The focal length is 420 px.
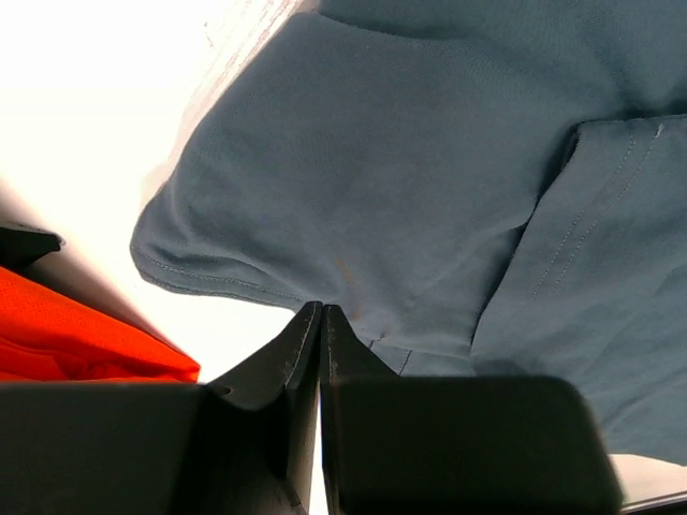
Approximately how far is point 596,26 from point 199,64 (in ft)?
0.46

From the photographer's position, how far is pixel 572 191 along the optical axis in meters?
0.16

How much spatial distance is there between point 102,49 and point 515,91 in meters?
0.15

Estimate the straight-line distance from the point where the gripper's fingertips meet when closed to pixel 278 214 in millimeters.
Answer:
49

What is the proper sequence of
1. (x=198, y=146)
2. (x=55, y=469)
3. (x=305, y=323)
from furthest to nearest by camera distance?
(x=198, y=146)
(x=305, y=323)
(x=55, y=469)

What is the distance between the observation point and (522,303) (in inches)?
8.10

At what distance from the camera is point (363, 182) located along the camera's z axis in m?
0.17

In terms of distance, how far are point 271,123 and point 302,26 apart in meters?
0.03

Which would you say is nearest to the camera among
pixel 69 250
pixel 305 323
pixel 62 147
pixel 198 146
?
pixel 305 323

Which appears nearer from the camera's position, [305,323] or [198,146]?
[305,323]

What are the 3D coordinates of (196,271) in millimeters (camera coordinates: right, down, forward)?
(-59, 3, 173)

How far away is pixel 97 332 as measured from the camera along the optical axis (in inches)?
9.13

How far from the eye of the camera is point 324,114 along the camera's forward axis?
0.15 metres

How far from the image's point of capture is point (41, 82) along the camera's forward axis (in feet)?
0.55

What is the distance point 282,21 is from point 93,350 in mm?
201

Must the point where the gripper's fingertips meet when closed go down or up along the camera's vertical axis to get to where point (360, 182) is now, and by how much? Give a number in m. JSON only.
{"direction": "up", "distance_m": 0.050}

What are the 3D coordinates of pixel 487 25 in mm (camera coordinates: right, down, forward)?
(48, -78, 135)

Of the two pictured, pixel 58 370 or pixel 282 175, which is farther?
pixel 58 370

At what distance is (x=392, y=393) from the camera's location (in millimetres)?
34

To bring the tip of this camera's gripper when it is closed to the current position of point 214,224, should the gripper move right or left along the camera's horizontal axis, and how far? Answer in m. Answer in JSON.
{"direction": "left", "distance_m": 0.044}

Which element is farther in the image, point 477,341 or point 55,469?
point 477,341

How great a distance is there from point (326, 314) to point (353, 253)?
6.5 cm

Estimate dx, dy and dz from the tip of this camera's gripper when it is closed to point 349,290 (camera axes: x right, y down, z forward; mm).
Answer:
(10, -5, 51)

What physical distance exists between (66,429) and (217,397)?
0.01 meters

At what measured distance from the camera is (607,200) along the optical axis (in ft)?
0.54

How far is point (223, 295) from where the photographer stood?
18.5 centimetres

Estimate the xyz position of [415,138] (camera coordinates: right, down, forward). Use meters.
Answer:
(0.029, -0.047, 0.159)
